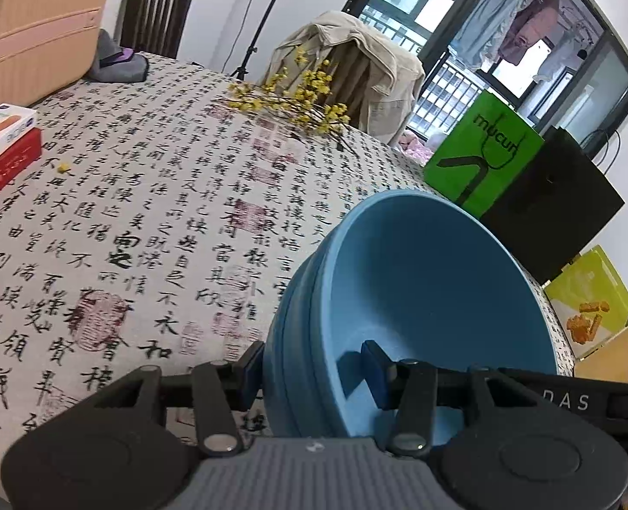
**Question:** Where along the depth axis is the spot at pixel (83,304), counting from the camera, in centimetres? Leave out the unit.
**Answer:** 21.2

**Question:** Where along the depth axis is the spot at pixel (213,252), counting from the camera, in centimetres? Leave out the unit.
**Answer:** 31.5

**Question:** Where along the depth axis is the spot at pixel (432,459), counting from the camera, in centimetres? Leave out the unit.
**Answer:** 5.4

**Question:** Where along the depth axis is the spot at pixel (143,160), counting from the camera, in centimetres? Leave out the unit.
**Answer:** 35.5

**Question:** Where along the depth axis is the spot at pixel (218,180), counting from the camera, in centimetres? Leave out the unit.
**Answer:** 39.3

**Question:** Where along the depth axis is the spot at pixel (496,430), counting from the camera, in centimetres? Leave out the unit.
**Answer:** 5.6

